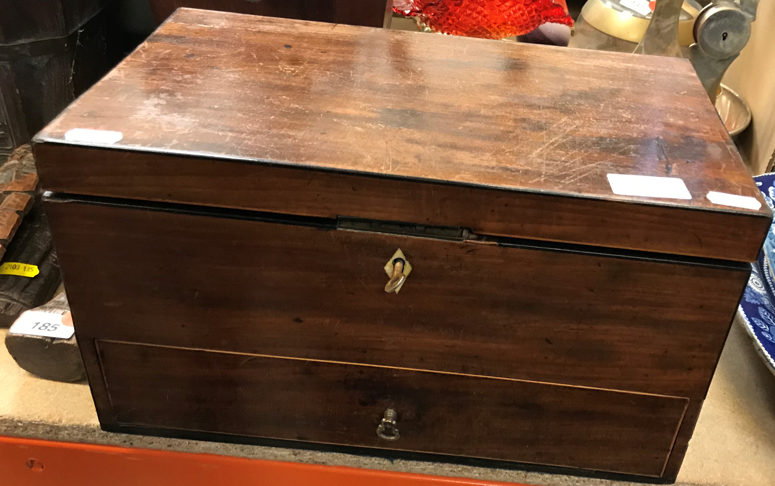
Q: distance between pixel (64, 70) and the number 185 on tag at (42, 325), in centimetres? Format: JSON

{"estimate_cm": 24.4}

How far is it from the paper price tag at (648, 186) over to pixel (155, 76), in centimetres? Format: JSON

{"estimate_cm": 25.0}

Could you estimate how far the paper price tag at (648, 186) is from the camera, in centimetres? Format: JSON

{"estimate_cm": 42.6}

